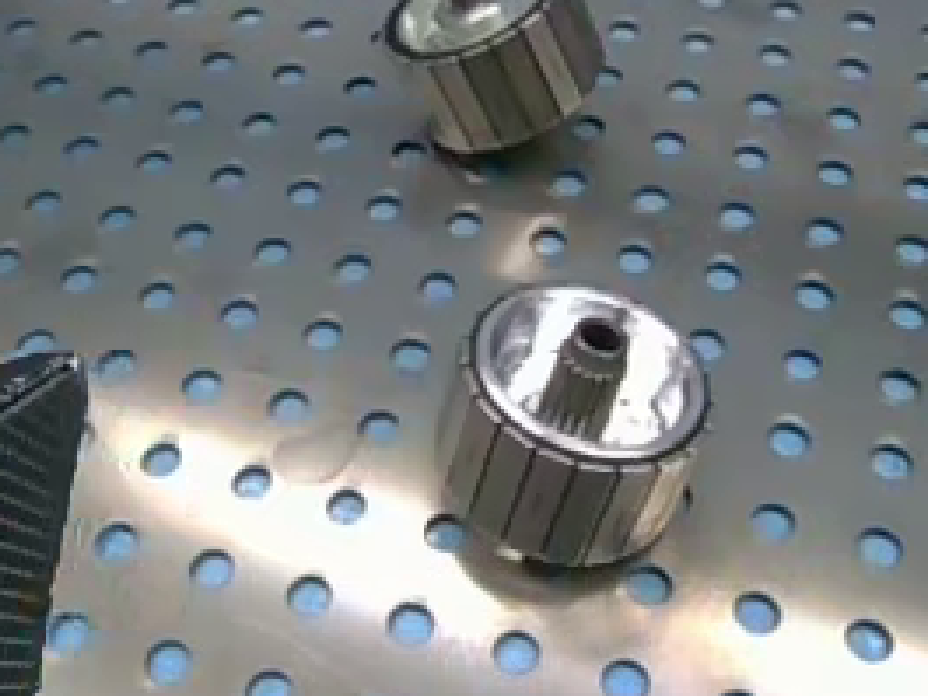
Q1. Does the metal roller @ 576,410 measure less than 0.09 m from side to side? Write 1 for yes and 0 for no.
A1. 1

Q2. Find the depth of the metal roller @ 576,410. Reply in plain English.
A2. In this image, the depth of the metal roller @ 576,410 is roughly 198 mm.

